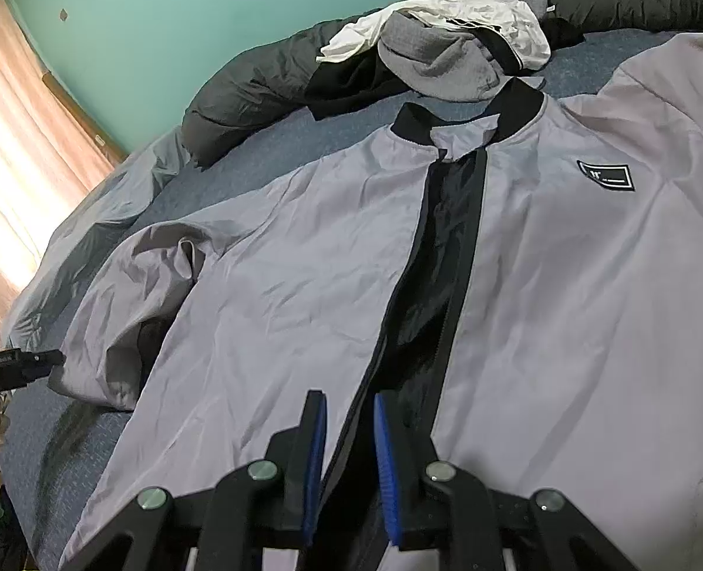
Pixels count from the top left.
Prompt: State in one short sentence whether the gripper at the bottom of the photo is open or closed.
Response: The gripper is open.

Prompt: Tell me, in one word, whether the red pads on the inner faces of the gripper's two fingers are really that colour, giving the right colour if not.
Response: Blue.

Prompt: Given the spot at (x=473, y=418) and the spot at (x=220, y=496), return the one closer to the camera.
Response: the spot at (x=220, y=496)

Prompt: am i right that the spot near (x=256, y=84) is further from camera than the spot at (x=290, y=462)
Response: yes

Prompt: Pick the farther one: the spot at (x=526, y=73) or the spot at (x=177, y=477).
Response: the spot at (x=526, y=73)

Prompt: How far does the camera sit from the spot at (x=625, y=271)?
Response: 0.160 m

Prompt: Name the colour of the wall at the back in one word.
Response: Green.

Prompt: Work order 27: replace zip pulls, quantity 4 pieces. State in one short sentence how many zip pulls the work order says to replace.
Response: The work order says to replace 4 pieces.

